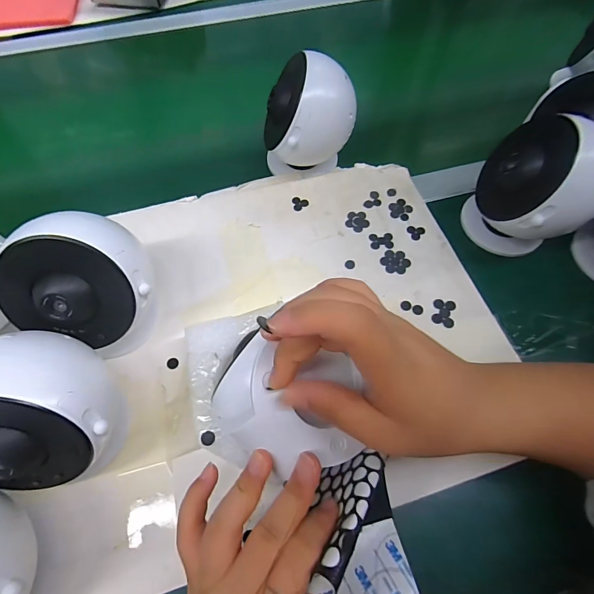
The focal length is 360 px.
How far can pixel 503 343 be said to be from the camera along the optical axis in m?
0.342

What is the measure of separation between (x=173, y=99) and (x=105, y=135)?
25.0cm

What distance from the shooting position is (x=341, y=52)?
1079 mm

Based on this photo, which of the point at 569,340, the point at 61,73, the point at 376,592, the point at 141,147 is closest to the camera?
the point at 376,592

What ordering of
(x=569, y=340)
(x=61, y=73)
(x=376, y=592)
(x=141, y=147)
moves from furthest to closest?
(x=141, y=147)
(x=61, y=73)
(x=569, y=340)
(x=376, y=592)

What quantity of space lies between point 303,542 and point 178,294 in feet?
0.807

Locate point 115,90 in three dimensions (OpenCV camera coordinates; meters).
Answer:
(-0.553, -0.627, 1.056)

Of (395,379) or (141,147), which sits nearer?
(395,379)

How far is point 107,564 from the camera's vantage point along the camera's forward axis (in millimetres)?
262

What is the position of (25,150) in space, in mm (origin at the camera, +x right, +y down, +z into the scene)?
(-831, -451, 1064)

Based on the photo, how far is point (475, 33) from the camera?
132.0cm

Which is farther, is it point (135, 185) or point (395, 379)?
point (135, 185)

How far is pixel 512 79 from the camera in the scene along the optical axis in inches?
46.74

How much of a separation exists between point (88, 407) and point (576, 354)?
401 millimetres

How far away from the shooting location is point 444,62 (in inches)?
57.51

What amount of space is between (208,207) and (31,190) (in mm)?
1089

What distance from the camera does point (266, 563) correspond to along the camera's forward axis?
176 millimetres

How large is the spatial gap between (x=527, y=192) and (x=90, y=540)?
17.65 inches

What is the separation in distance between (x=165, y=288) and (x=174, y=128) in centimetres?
102.3

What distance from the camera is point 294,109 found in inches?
13.29

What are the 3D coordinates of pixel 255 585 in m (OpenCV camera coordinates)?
(-0.020, 0.135, 0.172)

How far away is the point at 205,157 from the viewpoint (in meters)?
1.236
